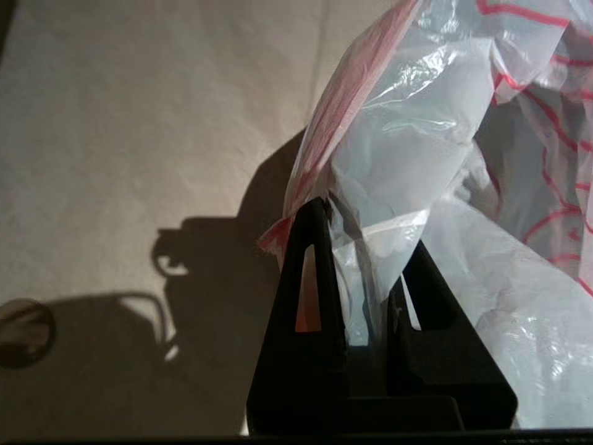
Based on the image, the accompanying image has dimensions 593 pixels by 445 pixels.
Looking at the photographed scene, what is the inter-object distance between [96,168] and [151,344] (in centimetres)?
18.0

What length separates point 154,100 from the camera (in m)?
0.417

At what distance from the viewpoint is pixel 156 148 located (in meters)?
0.411

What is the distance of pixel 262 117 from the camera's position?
0.417 metres

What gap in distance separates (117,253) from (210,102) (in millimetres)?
176

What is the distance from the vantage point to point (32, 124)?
0.408 m

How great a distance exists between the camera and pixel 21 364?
373 mm

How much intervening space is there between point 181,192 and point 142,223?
0.048 m

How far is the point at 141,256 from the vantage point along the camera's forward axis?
39.7 cm

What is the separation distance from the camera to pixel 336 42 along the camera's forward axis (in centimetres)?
42.8

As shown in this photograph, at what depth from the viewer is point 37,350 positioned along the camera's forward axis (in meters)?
0.376

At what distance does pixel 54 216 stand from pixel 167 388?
0.198 m

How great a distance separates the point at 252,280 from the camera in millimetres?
393

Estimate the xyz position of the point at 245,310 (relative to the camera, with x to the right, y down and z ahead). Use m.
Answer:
(-0.049, 0.084, 0.390)

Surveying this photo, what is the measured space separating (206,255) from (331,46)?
253mm

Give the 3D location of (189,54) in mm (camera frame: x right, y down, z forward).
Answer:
(-110, -175, 424)

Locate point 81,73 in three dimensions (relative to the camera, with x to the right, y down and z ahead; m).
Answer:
(-0.217, -0.151, 0.417)

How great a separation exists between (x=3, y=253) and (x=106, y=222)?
0.320ft
